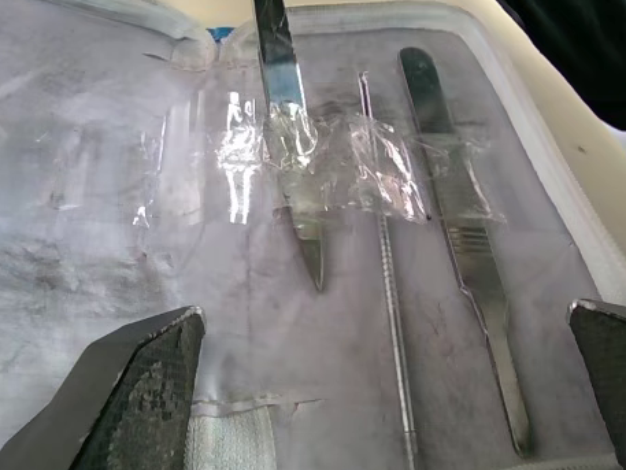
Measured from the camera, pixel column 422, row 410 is 90 mm away.
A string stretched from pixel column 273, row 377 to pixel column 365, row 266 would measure 31 mm.
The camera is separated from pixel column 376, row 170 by 130 mm.
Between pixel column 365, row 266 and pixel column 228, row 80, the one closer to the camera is pixel column 365, row 266.
